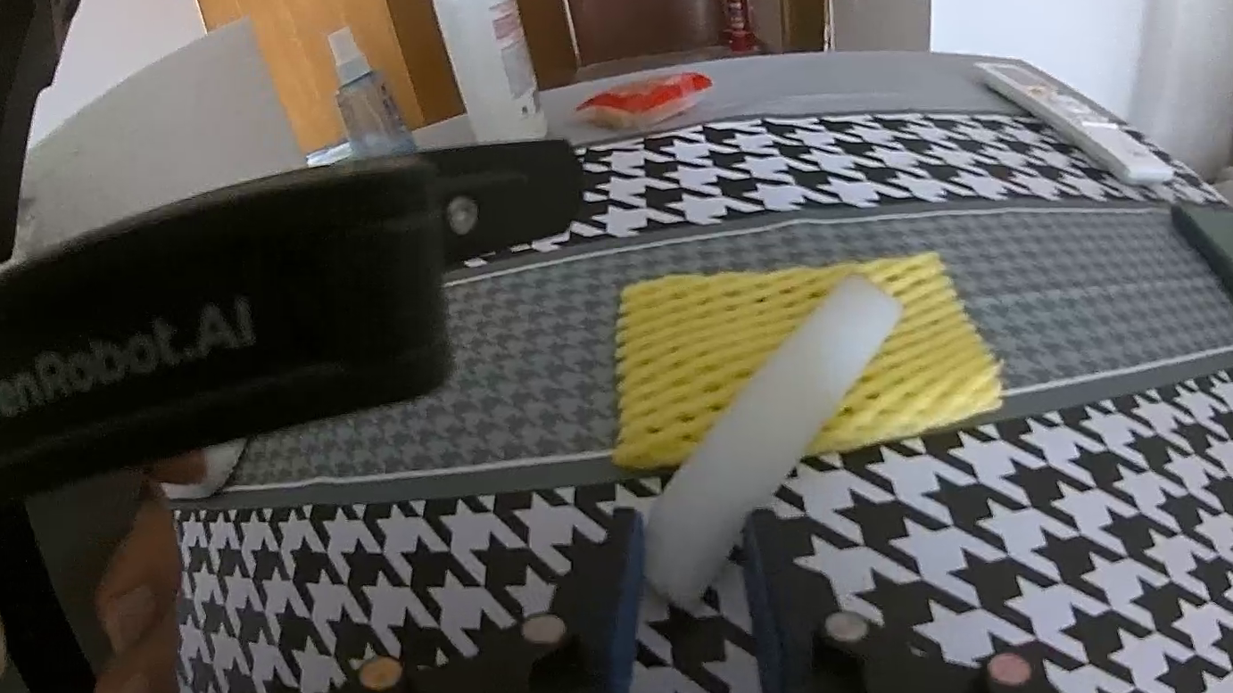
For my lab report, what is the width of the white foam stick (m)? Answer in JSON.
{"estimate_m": 0.021}
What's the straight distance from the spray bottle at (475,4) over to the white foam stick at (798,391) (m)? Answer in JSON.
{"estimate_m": 0.277}
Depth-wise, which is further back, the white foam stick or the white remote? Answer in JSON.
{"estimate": "white remote"}
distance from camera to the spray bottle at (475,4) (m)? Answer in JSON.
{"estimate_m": 0.233}
